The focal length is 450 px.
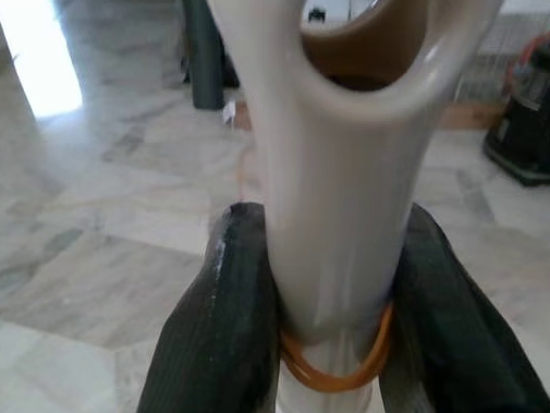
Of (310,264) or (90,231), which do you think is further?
(90,231)

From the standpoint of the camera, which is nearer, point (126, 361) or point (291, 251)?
point (291, 251)

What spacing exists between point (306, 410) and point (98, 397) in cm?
88.7

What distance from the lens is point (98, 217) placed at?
122.8cm

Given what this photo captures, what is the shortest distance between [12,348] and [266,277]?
3.400 ft

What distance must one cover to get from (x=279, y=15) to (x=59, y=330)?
40.72 inches

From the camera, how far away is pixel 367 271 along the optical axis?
0.065 meters

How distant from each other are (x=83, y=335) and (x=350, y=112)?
3.297ft

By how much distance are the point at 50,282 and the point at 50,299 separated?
51 millimetres

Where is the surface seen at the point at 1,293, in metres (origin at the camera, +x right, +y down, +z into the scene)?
(-0.614, 0.195, 1.023)

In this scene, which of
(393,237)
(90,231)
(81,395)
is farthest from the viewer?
(90,231)

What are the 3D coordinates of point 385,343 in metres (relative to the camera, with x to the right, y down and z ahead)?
(0.019, 0.023, 0.075)

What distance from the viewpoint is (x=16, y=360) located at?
2.960 feet

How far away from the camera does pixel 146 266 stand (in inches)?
43.02

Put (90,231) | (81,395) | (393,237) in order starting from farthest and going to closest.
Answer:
(90,231)
(81,395)
(393,237)

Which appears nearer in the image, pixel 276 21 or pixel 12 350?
pixel 276 21

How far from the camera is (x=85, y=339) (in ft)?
3.065

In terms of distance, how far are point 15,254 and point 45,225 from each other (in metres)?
0.112

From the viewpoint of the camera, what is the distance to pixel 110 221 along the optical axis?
121.7cm

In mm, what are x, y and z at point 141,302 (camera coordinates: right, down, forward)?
(-297, 214, 1007)

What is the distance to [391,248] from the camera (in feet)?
0.212

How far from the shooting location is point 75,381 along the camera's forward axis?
870 millimetres

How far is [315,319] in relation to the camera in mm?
70
